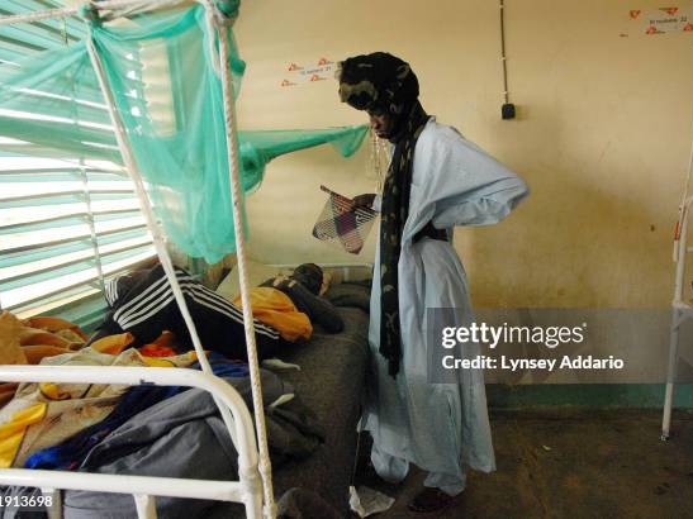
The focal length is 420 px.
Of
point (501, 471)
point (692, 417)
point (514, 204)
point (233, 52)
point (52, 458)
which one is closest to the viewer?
point (233, 52)

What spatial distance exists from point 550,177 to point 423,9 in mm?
1004

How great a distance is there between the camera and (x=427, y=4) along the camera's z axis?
1.99 meters

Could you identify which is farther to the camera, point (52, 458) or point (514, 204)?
point (514, 204)

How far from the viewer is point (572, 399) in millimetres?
2166

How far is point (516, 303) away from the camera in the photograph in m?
2.17

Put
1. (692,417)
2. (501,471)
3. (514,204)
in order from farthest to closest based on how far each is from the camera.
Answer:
1. (692,417)
2. (501,471)
3. (514,204)

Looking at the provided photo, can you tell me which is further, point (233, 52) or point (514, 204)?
point (514, 204)

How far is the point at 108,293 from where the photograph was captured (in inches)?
55.3

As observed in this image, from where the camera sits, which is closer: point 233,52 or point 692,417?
point 233,52

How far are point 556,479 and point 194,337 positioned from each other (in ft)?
5.53

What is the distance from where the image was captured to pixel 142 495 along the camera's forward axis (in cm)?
58

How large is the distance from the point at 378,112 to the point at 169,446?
110 cm

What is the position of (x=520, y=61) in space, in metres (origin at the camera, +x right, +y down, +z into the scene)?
(0.82, -0.93, 1.97)

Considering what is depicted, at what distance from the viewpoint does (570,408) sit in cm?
216

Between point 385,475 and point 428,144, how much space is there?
1.20 meters

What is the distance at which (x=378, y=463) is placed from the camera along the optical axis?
1582 millimetres

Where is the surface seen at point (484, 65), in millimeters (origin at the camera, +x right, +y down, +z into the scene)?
(656, -922, 1997)

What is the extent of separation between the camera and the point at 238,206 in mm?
552

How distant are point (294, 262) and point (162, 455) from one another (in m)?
1.60

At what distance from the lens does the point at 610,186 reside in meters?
2.01

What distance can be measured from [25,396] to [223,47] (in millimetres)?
809

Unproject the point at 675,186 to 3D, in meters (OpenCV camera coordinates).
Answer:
(1.56, -0.35, 1.98)
